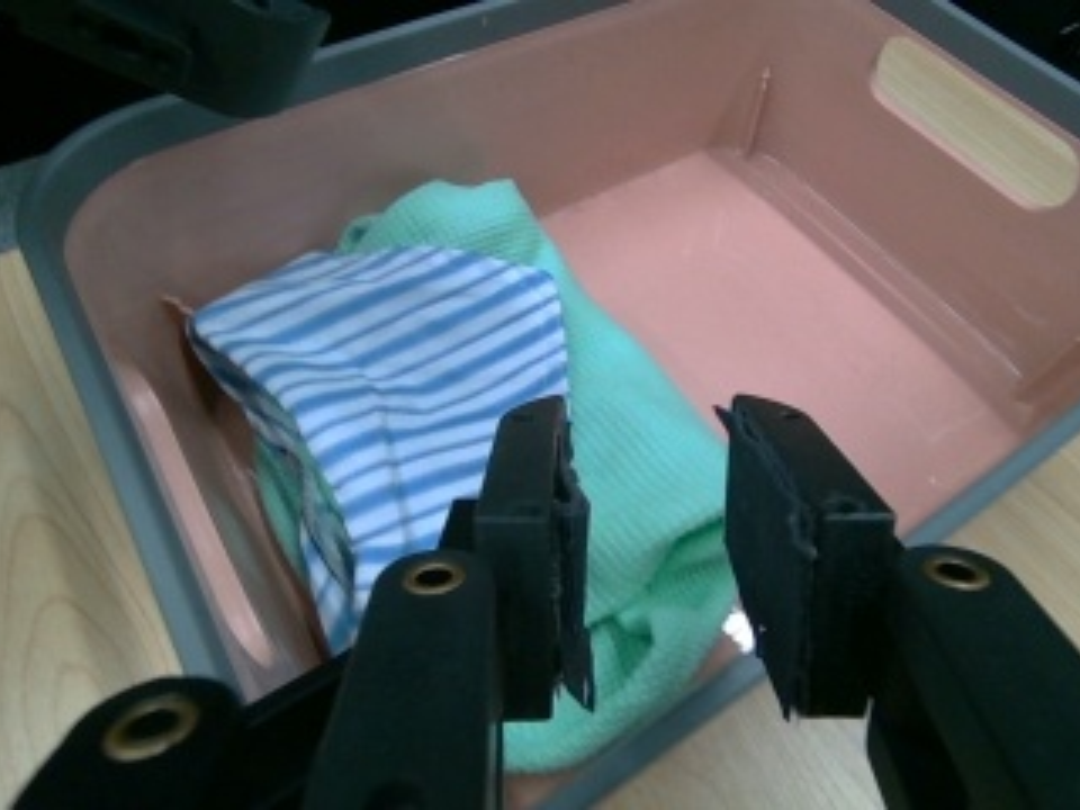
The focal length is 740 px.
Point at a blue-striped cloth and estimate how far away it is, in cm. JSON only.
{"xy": [376, 349], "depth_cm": 22.1}
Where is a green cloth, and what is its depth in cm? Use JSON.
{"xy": [649, 453], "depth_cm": 20.6}
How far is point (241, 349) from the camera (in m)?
0.207
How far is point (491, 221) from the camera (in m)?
0.238
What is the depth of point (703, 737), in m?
0.196
